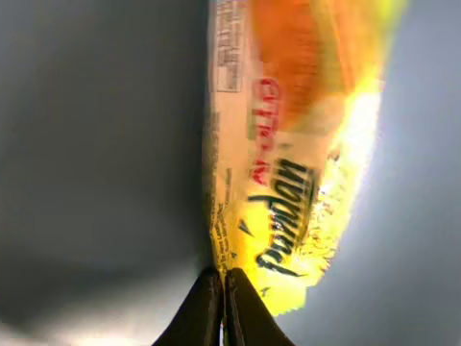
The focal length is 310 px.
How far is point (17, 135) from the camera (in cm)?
8.0
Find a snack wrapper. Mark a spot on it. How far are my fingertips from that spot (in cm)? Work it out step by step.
Where the fingertips would meet: pixel (216, 284), depth ≈ 9.5 cm
Snack wrapper: pixel (297, 58), depth ≈ 7.6 cm
Forward = object depth - fingertip depth = 7.6 - 9.5 = -1.9 cm
Right of the fingertips ≈ 2.0 cm
Down from the fingertips ≈ -6.2 cm
Straight-line distance = sqrt(forward^2 + right^2 + down^2) = sqrt((-1.9)^2 + 2.0^2 + (-6.2)^2) = 6.8 cm
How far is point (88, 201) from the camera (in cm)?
8.8
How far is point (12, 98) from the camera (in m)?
0.077
